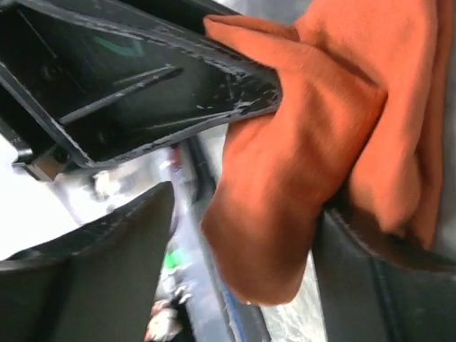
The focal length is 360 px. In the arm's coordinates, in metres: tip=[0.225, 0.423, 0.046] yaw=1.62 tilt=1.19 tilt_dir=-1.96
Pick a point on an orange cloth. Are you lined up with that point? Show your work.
Orange cloth: pixel (361, 61)
Going straight down, the gripper lands at: (302, 174)
Gap right in the picture ~ 0.043 m
Gap up in the picture ~ 0.061 m
Picture right, in the arm's axes = (cos(yaw), sin(yaw)) = (cos(1.62), sin(1.62)) = (-0.049, 0.999)
Picture up, in the arm's axes = (-sin(yaw), cos(yaw)) = (-0.999, -0.049)
Move = gap right * picture right + gap up * picture up = 0.043 * (-0.049, 0.999) + 0.061 * (-0.999, -0.049) = (-0.063, 0.040) m
Target = tip + move = (0.225, 0.423) + (-0.063, 0.040) = (0.162, 0.463) m
Length of the move = sqrt((-0.063)**2 + 0.040**2) = 0.075 m
Lined up (within 0.02 m)? 0.075 >= 0.02, so no
